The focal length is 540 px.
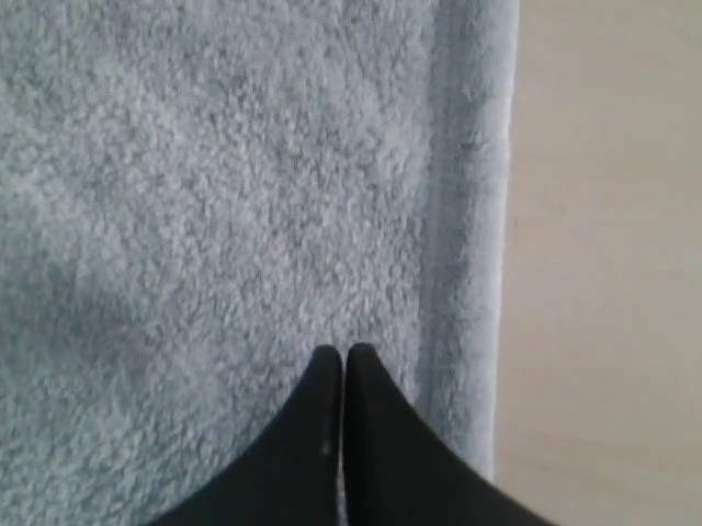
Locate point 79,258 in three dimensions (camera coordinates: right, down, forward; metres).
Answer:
(-0.076, 0.005, 0.153)

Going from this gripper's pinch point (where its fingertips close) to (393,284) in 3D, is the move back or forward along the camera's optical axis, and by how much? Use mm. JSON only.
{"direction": "forward", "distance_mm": 36}

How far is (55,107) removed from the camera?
0.154 metres

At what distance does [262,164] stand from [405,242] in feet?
0.154

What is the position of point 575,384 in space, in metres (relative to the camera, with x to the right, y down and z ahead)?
(0.067, 0.043, 0.162)

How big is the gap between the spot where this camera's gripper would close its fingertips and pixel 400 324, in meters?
0.040

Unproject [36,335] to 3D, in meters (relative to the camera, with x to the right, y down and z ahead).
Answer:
(-0.087, 0.026, 0.152)

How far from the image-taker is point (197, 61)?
15.5 centimetres

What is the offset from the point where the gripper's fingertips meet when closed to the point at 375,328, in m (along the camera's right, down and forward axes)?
(0.008, -0.007, 0.036)

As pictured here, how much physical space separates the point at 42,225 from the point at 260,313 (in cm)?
6.6

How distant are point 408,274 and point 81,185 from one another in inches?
3.78

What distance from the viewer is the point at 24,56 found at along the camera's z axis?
15.3 cm

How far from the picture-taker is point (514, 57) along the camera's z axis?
0.524ft

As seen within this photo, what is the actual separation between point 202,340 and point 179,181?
46 mm

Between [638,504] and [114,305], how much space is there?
0.165 meters

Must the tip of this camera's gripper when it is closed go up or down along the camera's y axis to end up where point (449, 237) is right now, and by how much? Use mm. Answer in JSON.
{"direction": "up", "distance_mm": 33}

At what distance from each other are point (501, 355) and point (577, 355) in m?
0.023

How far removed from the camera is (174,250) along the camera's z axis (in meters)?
0.154

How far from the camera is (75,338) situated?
15.2 cm

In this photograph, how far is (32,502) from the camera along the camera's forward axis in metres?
0.150

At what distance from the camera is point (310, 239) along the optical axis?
15.5cm

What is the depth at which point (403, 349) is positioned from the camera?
6.14 inches
